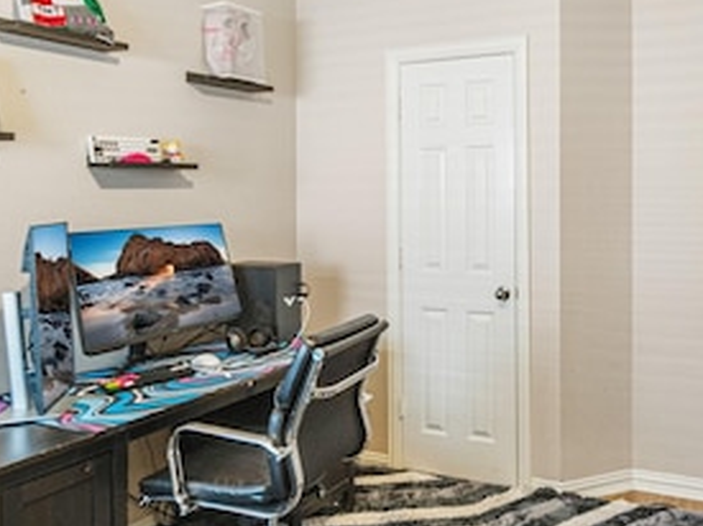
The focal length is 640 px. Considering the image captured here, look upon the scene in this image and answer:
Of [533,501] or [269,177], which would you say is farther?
[269,177]

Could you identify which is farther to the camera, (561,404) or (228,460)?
(561,404)

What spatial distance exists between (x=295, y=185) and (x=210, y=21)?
37.4 inches

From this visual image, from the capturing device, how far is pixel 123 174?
2847mm

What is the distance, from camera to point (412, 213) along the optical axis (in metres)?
3.22

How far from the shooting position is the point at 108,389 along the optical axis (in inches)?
94.4

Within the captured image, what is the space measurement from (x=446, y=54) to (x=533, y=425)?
1.79 metres

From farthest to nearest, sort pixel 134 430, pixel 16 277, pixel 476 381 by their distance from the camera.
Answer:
1. pixel 476 381
2. pixel 16 277
3. pixel 134 430

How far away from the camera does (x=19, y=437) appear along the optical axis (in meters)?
2.07

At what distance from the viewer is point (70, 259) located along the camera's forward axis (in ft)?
7.92

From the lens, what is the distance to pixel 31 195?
256 centimetres

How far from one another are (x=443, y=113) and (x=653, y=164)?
3.40ft

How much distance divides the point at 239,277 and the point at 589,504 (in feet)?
5.97

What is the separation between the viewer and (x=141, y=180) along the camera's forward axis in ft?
9.57

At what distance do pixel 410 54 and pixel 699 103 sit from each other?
1.41m

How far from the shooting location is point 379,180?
10.9 ft

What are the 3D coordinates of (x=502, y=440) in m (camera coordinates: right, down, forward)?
(0.73, 0.82, 3.04)

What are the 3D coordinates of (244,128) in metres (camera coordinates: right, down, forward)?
(-0.49, -0.68, 3.30)

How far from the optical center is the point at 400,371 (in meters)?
3.37

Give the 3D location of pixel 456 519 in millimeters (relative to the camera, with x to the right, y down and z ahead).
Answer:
(473, 1062, 2812)

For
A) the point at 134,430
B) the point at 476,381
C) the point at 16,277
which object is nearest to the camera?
the point at 134,430

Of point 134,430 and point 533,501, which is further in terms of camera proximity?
point 533,501

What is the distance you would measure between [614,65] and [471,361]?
1.57 m
